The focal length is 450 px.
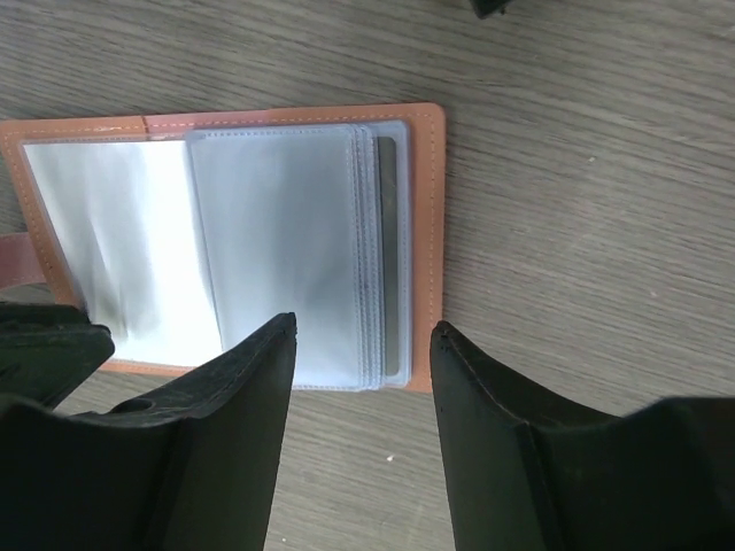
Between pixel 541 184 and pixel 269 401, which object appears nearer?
pixel 269 401

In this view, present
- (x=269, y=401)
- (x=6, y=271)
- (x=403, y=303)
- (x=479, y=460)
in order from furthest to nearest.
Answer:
(x=6, y=271) > (x=403, y=303) > (x=269, y=401) > (x=479, y=460)

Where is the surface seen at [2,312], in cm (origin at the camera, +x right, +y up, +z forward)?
(-12.7, -1.3, 15.4)

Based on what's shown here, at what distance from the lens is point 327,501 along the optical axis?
209mm

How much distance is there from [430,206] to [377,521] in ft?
0.50

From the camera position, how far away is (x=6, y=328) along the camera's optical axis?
14.8cm

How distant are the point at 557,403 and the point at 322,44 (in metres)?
0.12

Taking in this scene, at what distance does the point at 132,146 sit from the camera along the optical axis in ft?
0.51

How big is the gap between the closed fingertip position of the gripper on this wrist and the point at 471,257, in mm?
47

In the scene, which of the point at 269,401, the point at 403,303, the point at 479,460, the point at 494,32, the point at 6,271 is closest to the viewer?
the point at 479,460

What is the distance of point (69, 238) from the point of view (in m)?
0.17

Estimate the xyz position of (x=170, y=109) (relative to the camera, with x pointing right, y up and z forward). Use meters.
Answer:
(-0.069, 0.057, 0.155)

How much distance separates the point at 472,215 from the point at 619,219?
1.89 inches

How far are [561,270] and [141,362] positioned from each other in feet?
0.56

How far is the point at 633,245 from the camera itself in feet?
0.49

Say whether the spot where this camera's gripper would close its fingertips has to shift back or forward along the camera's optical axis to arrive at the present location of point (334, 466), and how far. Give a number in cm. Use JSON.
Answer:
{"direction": "forward", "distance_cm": 5.2}

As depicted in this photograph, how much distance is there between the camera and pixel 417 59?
139mm

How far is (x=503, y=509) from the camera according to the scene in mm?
70

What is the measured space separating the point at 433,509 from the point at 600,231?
14.0 cm

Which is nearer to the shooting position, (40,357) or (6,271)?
(40,357)

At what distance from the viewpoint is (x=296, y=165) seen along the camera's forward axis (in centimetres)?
14.4

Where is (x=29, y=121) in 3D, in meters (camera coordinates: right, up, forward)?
(-0.122, 0.055, 0.160)

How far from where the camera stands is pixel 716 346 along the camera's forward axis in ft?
0.52

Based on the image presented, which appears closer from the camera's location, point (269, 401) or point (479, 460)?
point (479, 460)

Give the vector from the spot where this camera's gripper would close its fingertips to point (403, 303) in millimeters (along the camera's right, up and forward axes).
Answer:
(15, 8, 9)

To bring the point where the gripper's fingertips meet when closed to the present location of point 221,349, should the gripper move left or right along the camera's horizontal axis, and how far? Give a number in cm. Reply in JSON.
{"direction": "left", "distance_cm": 5.7}
